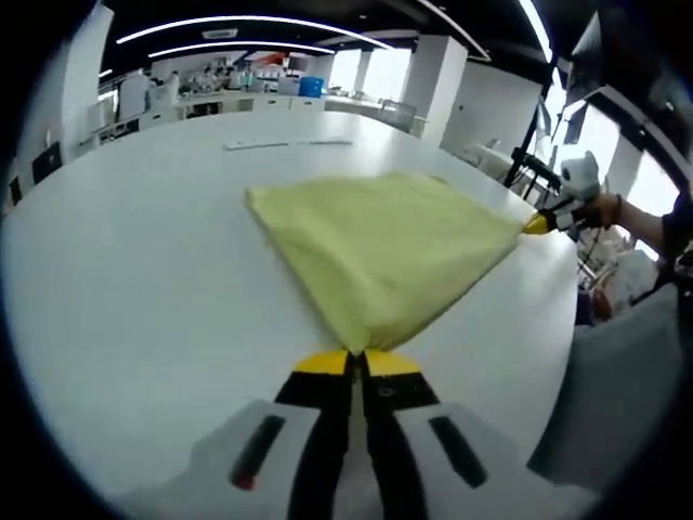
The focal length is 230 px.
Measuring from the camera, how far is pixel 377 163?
0.423m

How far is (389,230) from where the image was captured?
0.239 m

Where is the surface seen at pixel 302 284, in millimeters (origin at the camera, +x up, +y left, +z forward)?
(-21, 38, 167)

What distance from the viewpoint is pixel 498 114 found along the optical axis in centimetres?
345.9

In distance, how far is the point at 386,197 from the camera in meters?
0.295

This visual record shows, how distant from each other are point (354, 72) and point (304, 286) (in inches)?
279.88

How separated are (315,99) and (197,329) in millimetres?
2657

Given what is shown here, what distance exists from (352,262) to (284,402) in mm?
124

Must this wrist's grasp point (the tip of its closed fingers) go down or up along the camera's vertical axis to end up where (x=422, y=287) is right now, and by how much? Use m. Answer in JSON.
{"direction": "up", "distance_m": 0.025}

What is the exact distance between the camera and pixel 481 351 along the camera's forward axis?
0.147m

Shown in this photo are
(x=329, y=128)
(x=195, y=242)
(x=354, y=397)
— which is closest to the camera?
(x=354, y=397)

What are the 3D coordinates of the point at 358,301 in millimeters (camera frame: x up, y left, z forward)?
(-30, -3, 152)

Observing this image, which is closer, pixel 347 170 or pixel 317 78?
pixel 347 170

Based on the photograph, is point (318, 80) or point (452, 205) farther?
point (318, 80)

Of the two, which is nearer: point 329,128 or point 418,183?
point 418,183

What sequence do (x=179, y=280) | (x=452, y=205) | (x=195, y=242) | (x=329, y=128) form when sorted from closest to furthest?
(x=179, y=280) < (x=195, y=242) < (x=452, y=205) < (x=329, y=128)

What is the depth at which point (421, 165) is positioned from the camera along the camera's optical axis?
49.8 centimetres

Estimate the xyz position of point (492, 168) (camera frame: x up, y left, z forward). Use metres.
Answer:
(0.971, -1.517, 2.068)

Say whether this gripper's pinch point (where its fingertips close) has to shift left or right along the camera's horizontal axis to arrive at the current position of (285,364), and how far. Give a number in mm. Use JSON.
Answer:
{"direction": "left", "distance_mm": 38}

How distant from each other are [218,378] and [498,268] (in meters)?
0.293

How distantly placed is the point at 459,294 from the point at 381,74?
6454 mm

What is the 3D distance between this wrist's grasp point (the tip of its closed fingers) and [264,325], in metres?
0.056

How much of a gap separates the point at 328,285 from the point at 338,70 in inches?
296.83

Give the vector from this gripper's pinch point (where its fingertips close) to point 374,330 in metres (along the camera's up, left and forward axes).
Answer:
(0.005, -0.015, 0.012)

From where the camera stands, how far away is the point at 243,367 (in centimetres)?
11.0

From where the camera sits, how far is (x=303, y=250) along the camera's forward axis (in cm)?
18.8

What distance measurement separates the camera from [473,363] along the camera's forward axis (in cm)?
13.9
